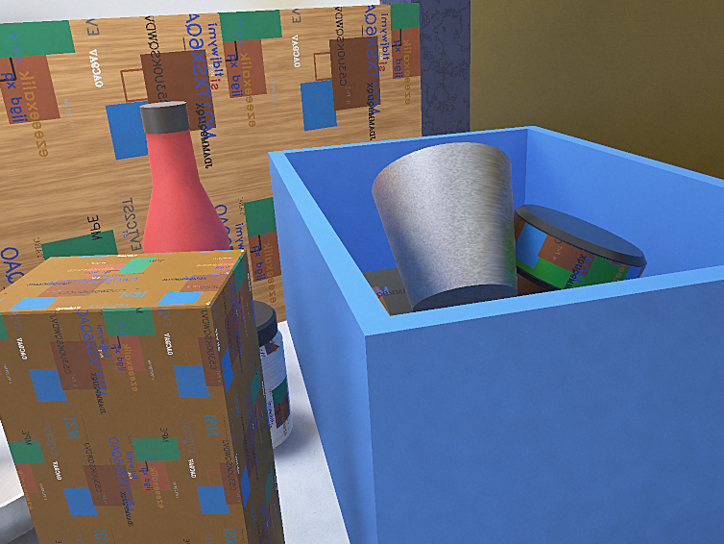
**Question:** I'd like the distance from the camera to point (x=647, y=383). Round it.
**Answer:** about 0.27 meters

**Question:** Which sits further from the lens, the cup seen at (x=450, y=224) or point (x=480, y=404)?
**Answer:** the cup seen at (x=450, y=224)

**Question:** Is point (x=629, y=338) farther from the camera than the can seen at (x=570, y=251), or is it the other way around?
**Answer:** the can seen at (x=570, y=251)

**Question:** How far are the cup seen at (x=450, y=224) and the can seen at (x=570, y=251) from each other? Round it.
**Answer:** about 0.07 meters

